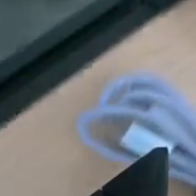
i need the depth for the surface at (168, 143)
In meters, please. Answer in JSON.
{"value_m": 0.119}
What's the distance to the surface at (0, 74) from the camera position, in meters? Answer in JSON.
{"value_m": 0.139}
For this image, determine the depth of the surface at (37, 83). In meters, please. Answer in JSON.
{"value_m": 0.136}
